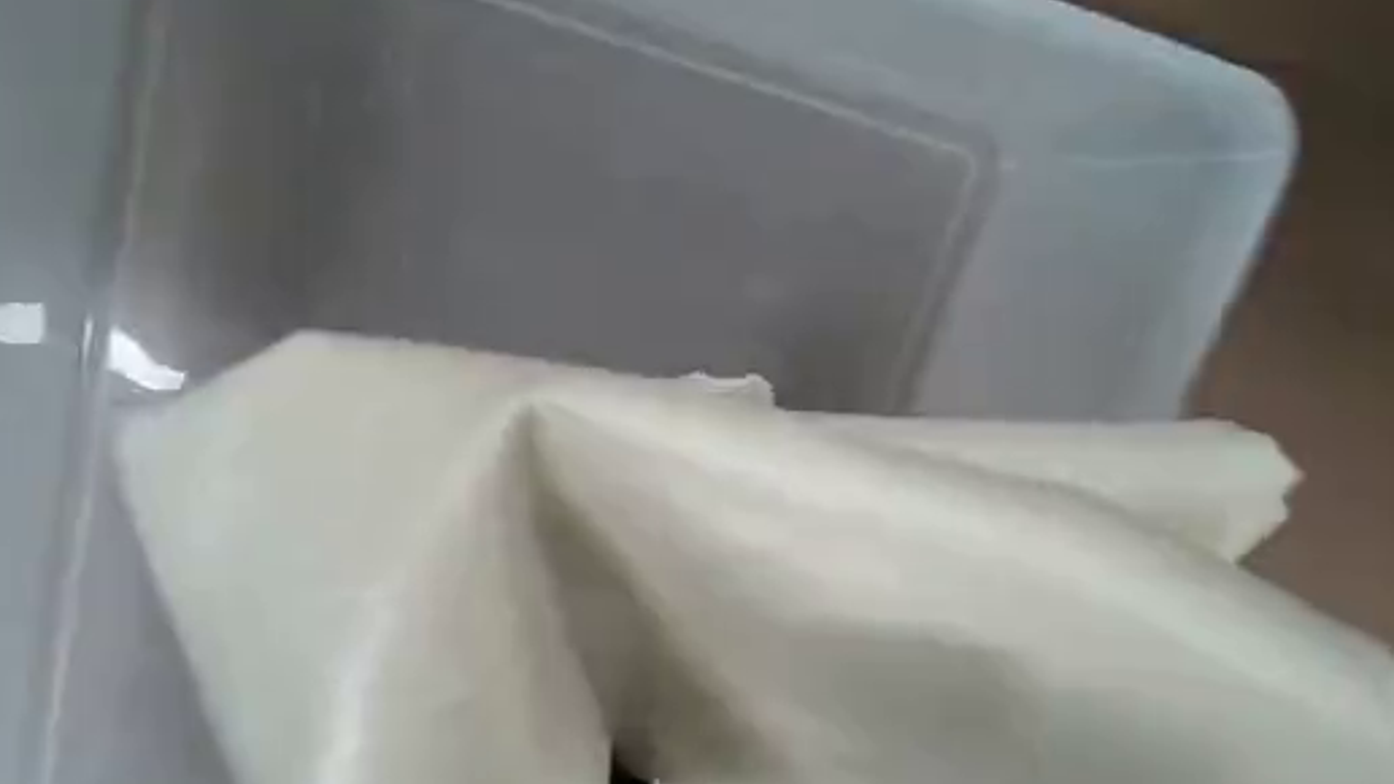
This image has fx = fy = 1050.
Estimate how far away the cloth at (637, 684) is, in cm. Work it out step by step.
Actual size ~ 13.4 cm
Edge pixels: (228, 755), (1250, 578)
Apparent size = sqrt((1250 - 228)**2 + (755 - 578)**2) = 1037 px
Depth = focal length * actual size / apparent size = 1050 * 13.4 / 1037 = 13.6 cm
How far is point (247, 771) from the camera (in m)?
0.125
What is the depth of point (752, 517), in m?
0.140
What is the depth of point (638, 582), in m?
0.144
